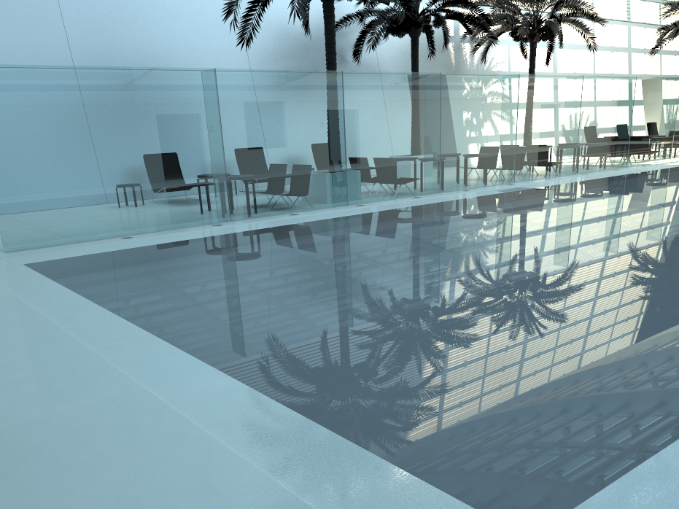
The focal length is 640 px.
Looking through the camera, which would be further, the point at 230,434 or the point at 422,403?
the point at 422,403

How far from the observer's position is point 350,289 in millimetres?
6942

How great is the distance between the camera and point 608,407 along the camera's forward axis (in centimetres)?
373

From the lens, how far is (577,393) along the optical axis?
3.95m

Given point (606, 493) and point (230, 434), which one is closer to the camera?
point (606, 493)

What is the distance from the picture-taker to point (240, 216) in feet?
41.0

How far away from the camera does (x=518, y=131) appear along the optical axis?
17.3 m

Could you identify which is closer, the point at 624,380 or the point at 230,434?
the point at 230,434

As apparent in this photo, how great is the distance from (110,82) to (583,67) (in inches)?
975

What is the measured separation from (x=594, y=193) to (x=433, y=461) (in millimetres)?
12859

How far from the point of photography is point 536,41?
23.9 meters

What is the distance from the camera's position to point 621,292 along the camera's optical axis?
6.31 m

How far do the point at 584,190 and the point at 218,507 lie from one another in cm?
1430

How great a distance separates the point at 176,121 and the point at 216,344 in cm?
716

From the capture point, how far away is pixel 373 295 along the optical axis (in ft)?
21.7

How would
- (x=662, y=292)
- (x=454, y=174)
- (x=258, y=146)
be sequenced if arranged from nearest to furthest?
(x=662, y=292)
(x=258, y=146)
(x=454, y=174)

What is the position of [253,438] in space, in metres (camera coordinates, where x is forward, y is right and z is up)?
(3.49, -0.49, -1.04)

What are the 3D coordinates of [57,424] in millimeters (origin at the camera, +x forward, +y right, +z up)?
(3755, -1709, -1018)

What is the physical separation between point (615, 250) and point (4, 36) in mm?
14517

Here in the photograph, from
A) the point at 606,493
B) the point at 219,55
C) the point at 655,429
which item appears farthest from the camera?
the point at 219,55

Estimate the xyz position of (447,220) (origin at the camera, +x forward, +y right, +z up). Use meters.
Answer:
(11.61, 1.93, 0.58)

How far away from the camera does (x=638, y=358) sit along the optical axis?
14.8ft

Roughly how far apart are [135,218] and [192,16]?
31.6 feet
